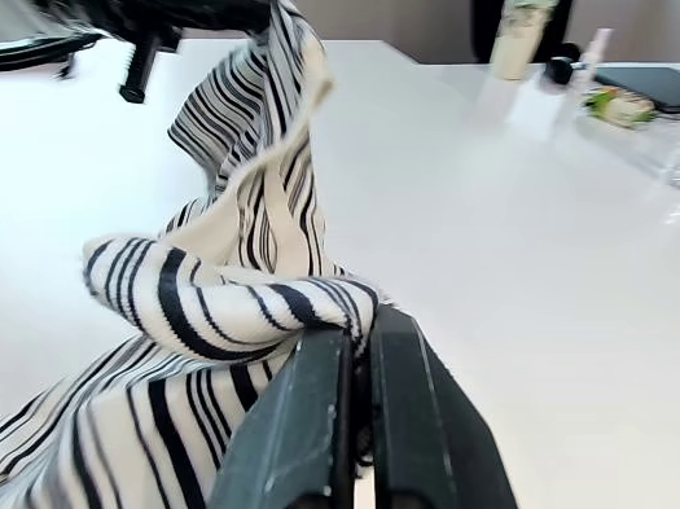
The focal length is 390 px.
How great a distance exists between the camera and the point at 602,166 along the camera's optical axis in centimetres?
50.9

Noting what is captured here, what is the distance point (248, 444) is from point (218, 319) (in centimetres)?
3.3

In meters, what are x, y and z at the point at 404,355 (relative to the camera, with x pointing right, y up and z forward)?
(0.012, -0.019, 0.070)

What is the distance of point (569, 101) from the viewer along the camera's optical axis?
685mm

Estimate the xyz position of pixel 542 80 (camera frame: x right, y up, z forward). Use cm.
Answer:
(38.7, 33.0, 76.0)

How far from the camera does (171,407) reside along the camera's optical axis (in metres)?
0.105

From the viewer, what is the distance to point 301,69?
172mm

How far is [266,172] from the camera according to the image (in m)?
0.170

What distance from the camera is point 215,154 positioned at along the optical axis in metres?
0.238

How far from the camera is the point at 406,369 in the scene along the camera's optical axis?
0.219 ft

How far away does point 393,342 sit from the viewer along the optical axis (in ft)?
0.242

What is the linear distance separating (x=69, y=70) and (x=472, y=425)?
30.37 inches

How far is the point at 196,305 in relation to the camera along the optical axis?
0.089 metres

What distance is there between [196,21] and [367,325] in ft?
0.802

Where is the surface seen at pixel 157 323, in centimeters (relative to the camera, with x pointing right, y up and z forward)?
(-4.0, -1.5, 8.9)

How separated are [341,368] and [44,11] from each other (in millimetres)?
332
